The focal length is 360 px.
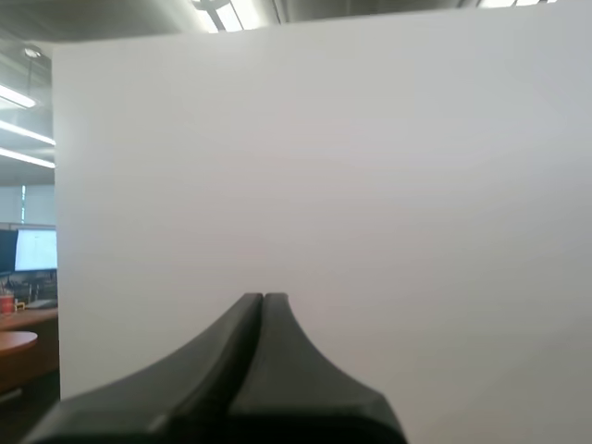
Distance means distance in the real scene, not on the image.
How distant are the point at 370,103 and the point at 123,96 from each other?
407mm

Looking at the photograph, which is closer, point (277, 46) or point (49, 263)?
point (277, 46)

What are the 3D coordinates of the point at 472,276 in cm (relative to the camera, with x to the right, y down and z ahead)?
(24.5, 8.0, 51.8)

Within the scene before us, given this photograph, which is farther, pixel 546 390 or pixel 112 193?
pixel 112 193

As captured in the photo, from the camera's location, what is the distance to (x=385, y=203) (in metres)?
0.537

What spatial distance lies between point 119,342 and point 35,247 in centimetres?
363.8

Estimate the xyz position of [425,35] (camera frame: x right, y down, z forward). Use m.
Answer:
(0.186, -0.281, 0.539)

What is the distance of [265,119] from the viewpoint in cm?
56.5

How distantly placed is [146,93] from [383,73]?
0.384 m

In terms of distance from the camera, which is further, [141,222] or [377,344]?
[141,222]

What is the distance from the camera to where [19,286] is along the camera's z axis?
3.237m

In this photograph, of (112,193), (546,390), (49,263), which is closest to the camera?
(546,390)

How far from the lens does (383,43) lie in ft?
1.794

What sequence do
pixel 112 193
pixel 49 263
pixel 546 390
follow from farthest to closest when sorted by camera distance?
pixel 49 263 → pixel 112 193 → pixel 546 390

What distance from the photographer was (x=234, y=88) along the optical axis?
573mm

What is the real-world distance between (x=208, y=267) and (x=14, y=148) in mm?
5373

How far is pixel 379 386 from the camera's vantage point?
1.737 ft

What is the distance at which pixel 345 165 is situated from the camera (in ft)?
1.793

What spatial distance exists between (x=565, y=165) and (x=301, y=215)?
1.270 ft

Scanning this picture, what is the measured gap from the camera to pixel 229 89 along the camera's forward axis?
1.884 ft

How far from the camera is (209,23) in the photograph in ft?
7.720

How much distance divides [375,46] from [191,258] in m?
0.437

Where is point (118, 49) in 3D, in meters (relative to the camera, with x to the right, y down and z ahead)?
(-0.310, -0.290, 0.602)
